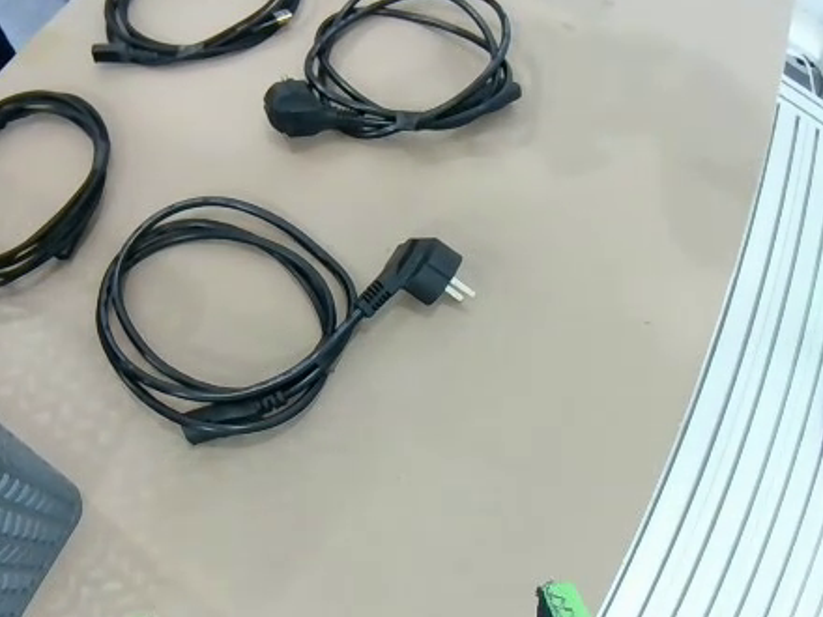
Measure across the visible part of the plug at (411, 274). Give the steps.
Real size ~ 3.4 cm
Opposite edges: (406, 242), (415, 297)
Size in the image = sqrt((415 - 406)**2 + (297 - 242)**2) = 56 px
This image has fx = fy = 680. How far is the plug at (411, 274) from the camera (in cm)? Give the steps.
Distance from the camera = focal length * real size / size in the image = 680 * 3.4 / 56 = 41.3 cm
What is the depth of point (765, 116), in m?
0.458
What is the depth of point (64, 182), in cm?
44.5
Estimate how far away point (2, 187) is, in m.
0.446
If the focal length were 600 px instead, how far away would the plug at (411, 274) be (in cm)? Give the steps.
Distance from the camera = focal length * real size / size in the image = 600 * 3.4 / 56 = 36.4 cm
